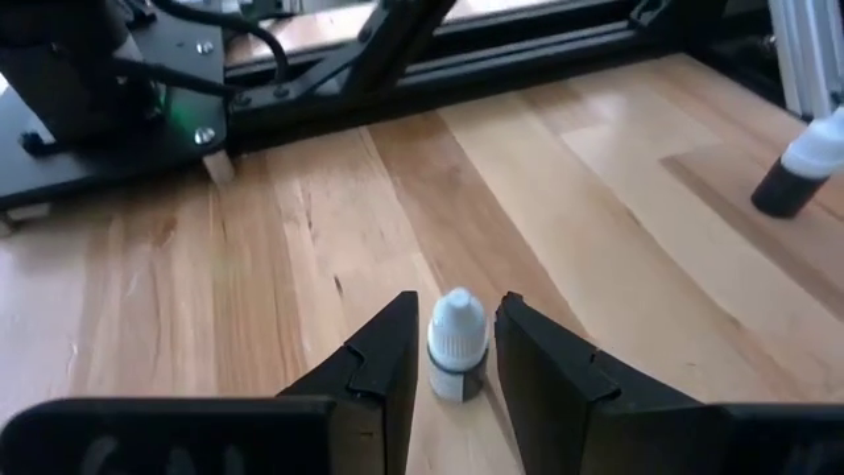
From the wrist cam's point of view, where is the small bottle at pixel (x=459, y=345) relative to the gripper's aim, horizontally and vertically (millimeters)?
Left by 1 mm, down by 12 mm.
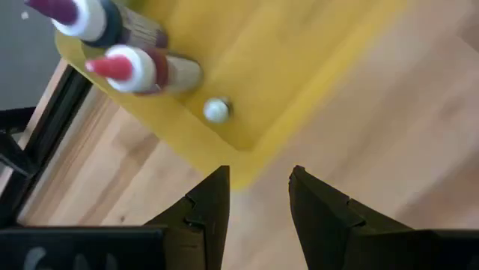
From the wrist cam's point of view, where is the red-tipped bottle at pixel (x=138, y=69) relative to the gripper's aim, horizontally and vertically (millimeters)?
Left by 73 mm, up by 44 mm.
